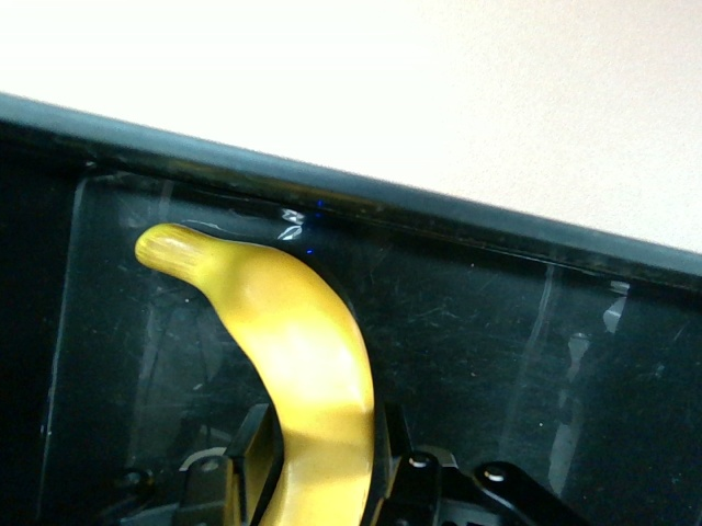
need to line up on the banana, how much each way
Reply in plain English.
Getting the TCP in line with the banana takes 1.0 cm to the left and 4.6 cm up.
